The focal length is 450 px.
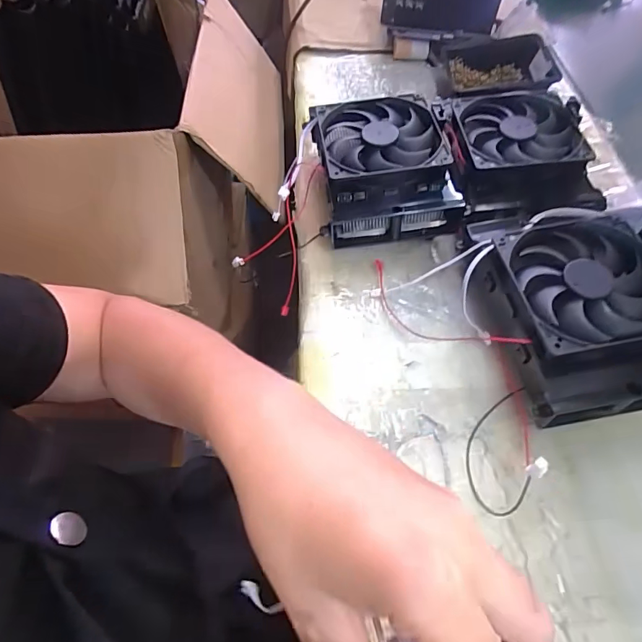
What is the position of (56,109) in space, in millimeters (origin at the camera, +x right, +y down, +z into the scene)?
(-311, -252, 518)

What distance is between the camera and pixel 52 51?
0.47 meters

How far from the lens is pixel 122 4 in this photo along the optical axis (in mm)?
570

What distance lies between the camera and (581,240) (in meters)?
0.39

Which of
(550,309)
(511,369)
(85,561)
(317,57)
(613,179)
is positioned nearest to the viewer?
(85,561)

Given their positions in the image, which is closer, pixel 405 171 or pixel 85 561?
pixel 85 561

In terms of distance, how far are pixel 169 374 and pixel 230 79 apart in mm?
615

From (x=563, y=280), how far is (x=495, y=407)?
0.12 metres

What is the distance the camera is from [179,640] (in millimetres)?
277

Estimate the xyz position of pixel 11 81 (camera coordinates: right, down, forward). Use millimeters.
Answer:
(-344, -268, 487)

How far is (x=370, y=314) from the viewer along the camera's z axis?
0.44 meters

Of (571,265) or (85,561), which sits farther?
(571,265)

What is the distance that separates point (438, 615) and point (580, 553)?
26.4 cm

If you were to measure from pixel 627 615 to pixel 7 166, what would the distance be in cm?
70.7

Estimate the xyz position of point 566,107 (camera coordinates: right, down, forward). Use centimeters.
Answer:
(26.8, -23.4, 47.4)

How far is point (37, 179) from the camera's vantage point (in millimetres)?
525

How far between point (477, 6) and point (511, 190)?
1.336 feet

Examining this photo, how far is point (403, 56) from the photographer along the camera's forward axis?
684 millimetres

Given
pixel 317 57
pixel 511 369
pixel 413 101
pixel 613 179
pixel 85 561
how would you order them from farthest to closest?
pixel 317 57
pixel 613 179
pixel 413 101
pixel 511 369
pixel 85 561

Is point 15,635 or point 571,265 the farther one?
point 571,265

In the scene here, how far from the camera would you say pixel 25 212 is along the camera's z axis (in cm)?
55.6

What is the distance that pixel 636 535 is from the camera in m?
0.35

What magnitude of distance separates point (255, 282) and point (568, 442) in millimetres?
715
